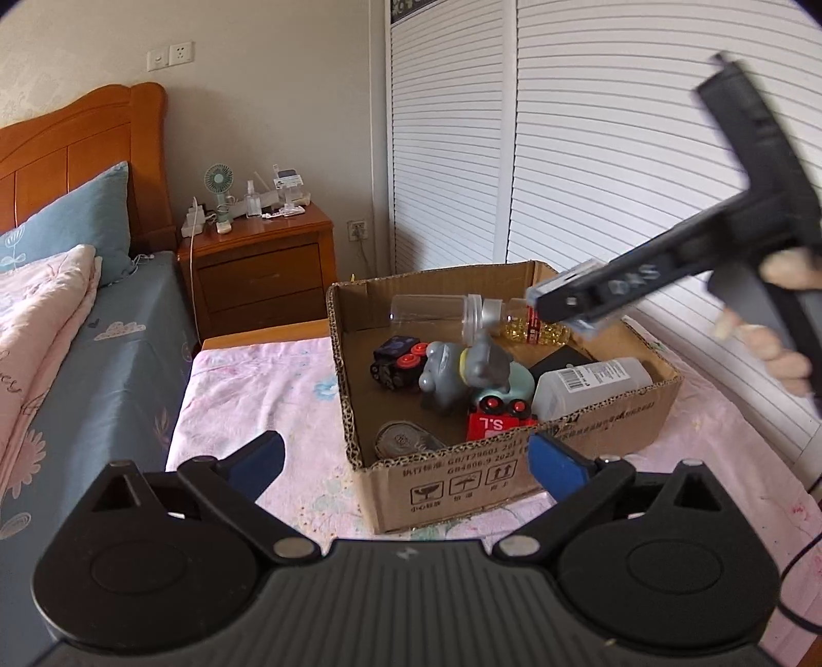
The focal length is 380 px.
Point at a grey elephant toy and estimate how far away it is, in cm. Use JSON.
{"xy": [455, 369], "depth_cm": 29.4}
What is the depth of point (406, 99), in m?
1.14
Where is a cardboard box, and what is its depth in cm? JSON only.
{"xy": [409, 492], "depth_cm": 21.0}
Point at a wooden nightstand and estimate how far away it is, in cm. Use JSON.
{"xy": [261, 274], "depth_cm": 107.4}
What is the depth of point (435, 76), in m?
0.93
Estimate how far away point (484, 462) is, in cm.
21.2
